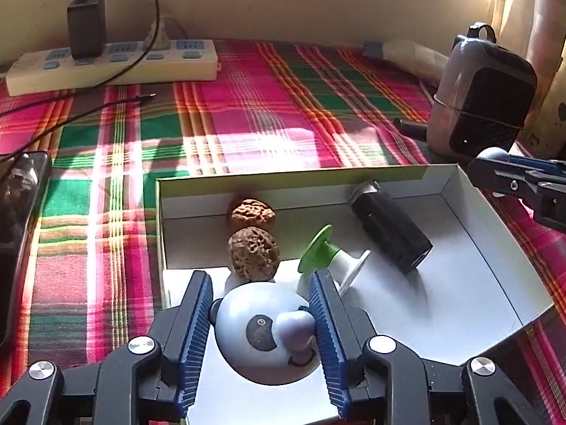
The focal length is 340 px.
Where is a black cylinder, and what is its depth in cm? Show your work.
Position in the image: (391, 227)
Edge pixels: (371, 240), (405, 211)
Span in pixels = √((405 − 371)² + (240 − 211)²) = 45 px
True span ≈ 3.0 cm
Depth = focal length × true span ÷ span in pixels = 340 × 3.0 ÷ 45 = 22.7 cm
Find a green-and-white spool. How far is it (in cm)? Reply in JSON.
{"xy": [330, 254], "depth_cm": 18.6}
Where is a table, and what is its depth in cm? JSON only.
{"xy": [205, 127], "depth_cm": 29.9}
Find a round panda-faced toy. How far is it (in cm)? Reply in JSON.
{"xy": [269, 337], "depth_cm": 10.2}
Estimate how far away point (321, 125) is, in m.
0.33
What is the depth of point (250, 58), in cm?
43.7
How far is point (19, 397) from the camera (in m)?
0.05
